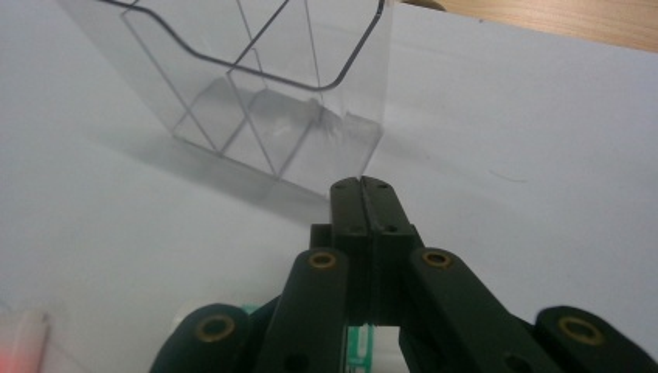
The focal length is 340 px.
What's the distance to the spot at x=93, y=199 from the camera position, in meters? 0.200 meters
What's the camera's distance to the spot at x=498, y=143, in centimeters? 18.9 centimeters
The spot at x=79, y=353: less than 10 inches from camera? Yes
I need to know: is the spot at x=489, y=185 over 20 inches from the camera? No
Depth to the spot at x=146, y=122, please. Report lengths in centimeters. 22.5 centimeters
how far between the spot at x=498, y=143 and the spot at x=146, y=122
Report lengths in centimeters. 22.2 centimeters
